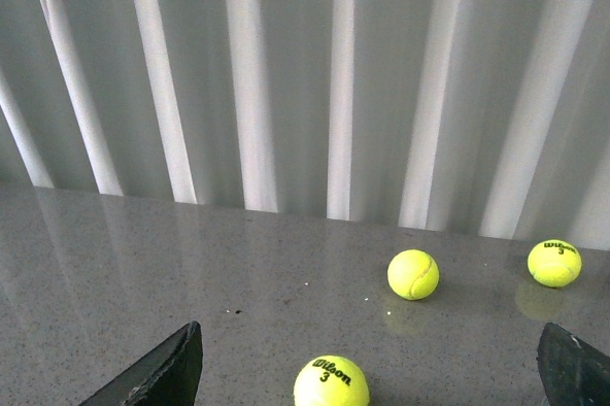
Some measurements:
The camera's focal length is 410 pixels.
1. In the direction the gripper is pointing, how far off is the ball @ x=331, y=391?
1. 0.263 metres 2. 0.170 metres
2. 0.170 metres
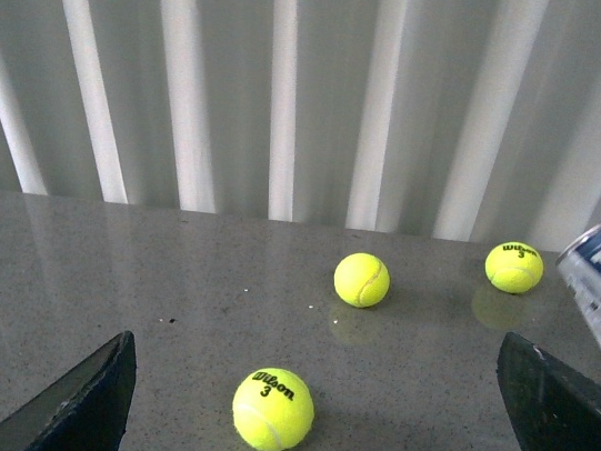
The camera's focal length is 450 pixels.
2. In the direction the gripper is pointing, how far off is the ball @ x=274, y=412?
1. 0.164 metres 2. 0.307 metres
1. 0.164 metres
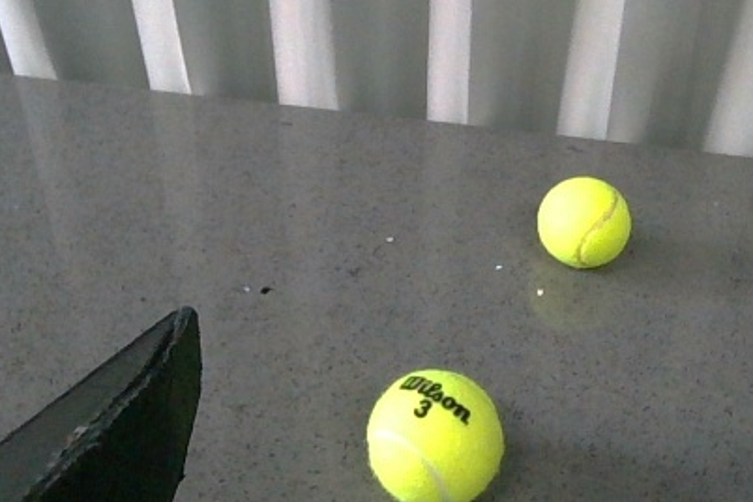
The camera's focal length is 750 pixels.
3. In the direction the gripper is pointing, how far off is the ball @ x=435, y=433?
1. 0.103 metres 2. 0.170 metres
2. 0.170 metres
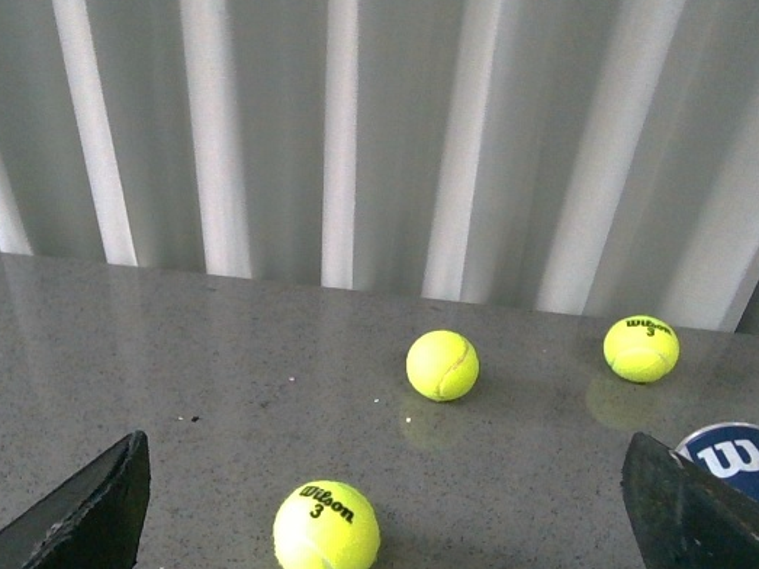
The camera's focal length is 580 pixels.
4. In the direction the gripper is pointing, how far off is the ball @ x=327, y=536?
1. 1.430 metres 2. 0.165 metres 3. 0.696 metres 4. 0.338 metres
2. 0.165 metres
